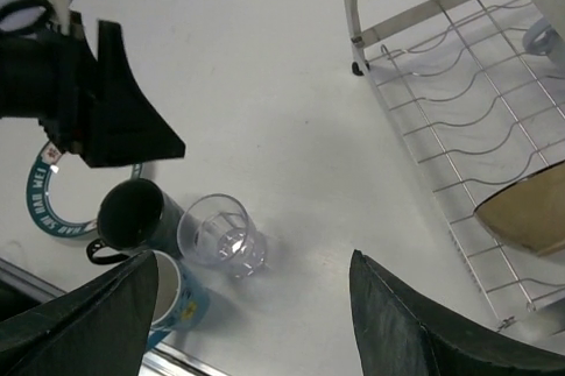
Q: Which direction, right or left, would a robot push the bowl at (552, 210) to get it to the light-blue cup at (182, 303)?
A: Left.
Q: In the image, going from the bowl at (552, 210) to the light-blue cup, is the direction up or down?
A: Down.
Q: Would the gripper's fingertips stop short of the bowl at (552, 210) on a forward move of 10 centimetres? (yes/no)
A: Yes.
